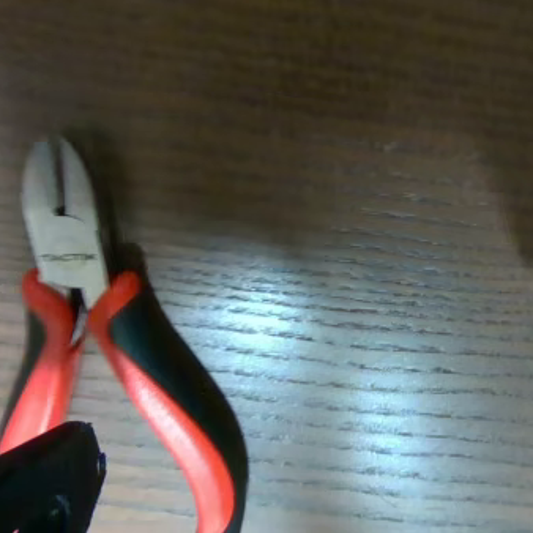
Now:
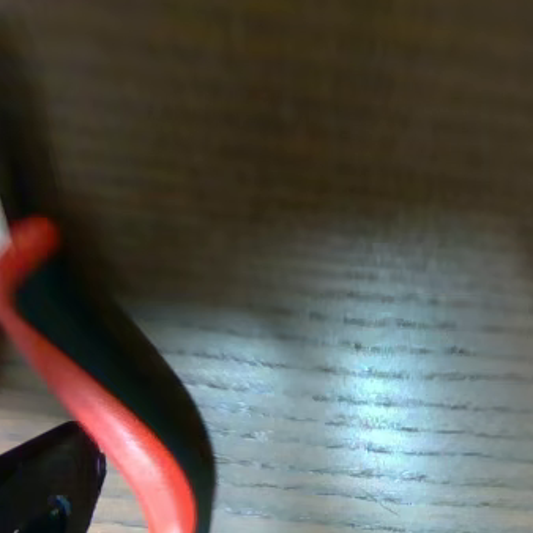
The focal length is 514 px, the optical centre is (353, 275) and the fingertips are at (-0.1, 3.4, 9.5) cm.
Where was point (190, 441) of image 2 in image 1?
[230, 443]
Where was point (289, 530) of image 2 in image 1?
[306, 520]
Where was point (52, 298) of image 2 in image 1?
[135, 331]
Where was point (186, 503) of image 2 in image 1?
[227, 494]
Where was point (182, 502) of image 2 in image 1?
[224, 493]
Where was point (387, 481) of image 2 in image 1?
[387, 478]
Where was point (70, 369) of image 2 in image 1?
[146, 384]
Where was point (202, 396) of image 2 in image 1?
[240, 406]
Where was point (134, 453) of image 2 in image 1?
[189, 450]
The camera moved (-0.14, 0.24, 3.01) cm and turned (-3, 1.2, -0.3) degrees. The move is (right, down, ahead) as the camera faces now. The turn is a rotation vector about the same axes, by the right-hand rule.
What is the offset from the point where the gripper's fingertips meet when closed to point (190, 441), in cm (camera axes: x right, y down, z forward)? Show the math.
Same point in image 1: (230, 443)
Lens distortion: small
With the camera's turn undone = (230, 443) rotated by (3, -1.2, 0.3) degrees = (220, 414)
Shift in x = 220 − 190 = 30 px
Pixels from centre = 220 − 353 = -133 px
Depth = (focal length × move right − pixels from centre × move ahead) / shift = (514 × (-0.14) − (-133) × 3.01) / 30 = (-71.96 − (-400.33)) / 30 = 328.37 / 30 = 10.9 cm
Right of the camera = (x − centre x) × depth / focal length = (190 − 353) × 10.9 / 514 = -3.5 cm
Down from the camera = (y − centre y) × depth / focal length = (441 − 275) × 10.9 / 514 = 3.5 cm
Offset = (right, down, depth) − fingertips = (-3.5, 3.5, 10.9) − (-0.1, 3.4, 9.5) = (-3.4, 0.1, 1.4) cm
Is that point where the fingertips would close? maybe
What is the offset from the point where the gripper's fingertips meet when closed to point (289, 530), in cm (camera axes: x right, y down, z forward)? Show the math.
Same point in image 1: (306, 520)
Lens distortion: small
With the camera's turn undone = (306, 520) rotated by (3, -1.2, 0.3) degrees = (295, 488)
Shift in y = 488 − 530 = -42 px
Pixels from centre = 488 − 275 = 213 px
Depth = (focal length × move down − pixels from centre × move ahead) / shift = (514 × 0.24 − 213 × 3.01) / (-42) = (123.36 − 641.13) / (-42) = -517.77 / (-42) = 12.3 cm
Right of the camera = (x − centre x) × depth / focal length = (289 − 353) × 12.3 / 514 = -1.5 cm
Down from the camera = (y − centre y) × depth / focal length = (530 − 275) × 12.3 / 514 = 6.1 cm
Offset = (right, down, depth) − fingertips = (-1.5, 6.1, 12.3) − (-0.1, 3.4, 9.5) = (-1.4, 2.7, 2.8) cm
Is that point where the fingertips would close? no
